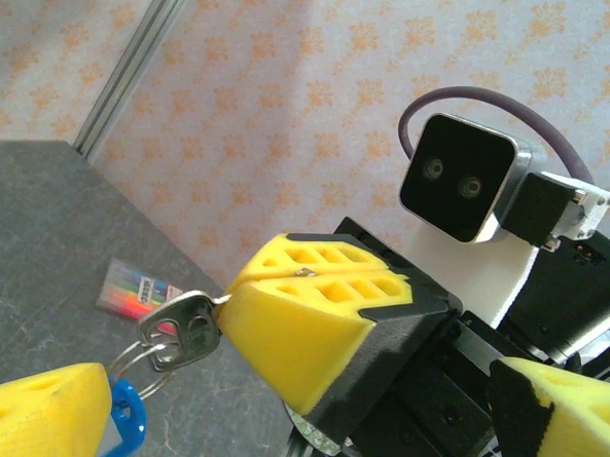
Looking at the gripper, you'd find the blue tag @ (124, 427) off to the left in this shot.
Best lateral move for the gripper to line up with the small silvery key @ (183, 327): left.
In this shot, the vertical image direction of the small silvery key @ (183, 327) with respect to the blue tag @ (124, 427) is up.
